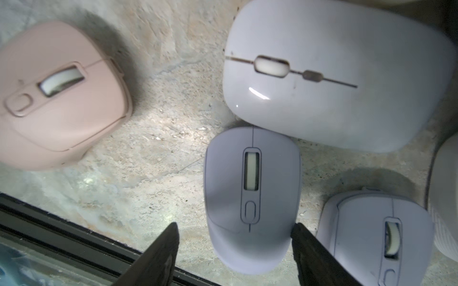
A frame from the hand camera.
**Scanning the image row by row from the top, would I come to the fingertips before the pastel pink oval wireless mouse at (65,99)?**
No

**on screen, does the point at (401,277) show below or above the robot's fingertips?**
Below

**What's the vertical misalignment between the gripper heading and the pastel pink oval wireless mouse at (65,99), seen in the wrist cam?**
Up 6.9 centimeters

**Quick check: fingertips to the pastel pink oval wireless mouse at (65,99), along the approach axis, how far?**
About 2.1 centimeters

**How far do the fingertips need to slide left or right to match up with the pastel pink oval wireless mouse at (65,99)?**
Left 8.8 centimeters

